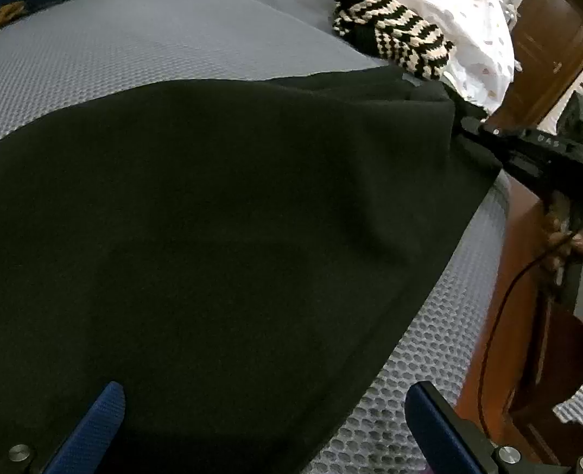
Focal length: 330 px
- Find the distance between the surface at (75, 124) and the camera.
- 13.4 cm
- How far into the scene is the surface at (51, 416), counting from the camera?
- 7.8 cm
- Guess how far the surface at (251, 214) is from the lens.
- 15.4 cm
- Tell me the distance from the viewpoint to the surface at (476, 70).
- 74.9 cm
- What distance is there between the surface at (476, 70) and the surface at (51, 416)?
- 104.4 cm
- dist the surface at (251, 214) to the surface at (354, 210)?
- 5.6 cm
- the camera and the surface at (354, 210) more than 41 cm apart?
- no
